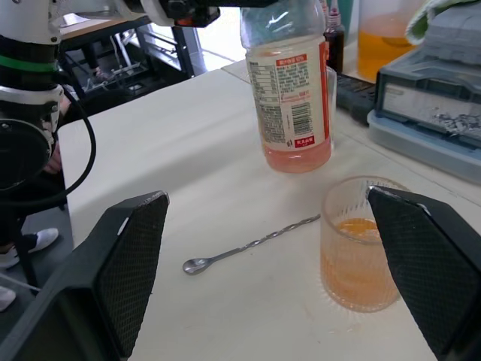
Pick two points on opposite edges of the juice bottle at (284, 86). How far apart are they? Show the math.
Actual span ~ 7.9 cm
Endpoints: (253, 90), (327, 82)
Span in the image = sqrt((327 - 253)**2 + (90 - 82)**2) = 74 px
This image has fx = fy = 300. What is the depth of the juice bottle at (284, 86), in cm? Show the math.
Distance from the camera = focal length * actual span / span in the image = 300 * 7.9 / 74 = 32.0 cm
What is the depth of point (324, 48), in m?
0.290
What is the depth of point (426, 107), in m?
0.343
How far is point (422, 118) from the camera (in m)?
0.352
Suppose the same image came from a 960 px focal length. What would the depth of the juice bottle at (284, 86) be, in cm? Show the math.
Distance from the camera = focal length * actual span / span in the image = 960 * 7.9 / 74 = 102.5 cm
